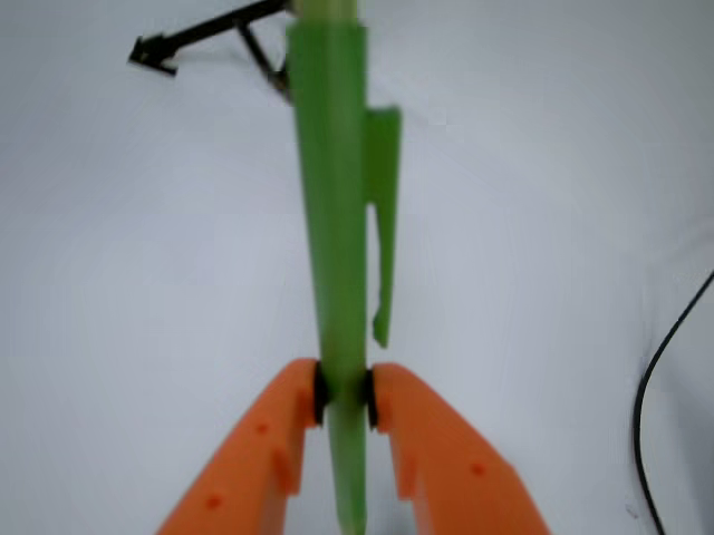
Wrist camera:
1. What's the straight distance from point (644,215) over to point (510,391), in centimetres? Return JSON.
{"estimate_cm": 30.5}
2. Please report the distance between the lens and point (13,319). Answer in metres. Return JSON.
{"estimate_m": 0.199}
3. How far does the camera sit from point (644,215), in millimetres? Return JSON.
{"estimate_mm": 464}
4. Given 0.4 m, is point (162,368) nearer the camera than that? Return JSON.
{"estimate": true}
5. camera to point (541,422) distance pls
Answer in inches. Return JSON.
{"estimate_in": 13.2}
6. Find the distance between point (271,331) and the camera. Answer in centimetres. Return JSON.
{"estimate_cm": 25.6}
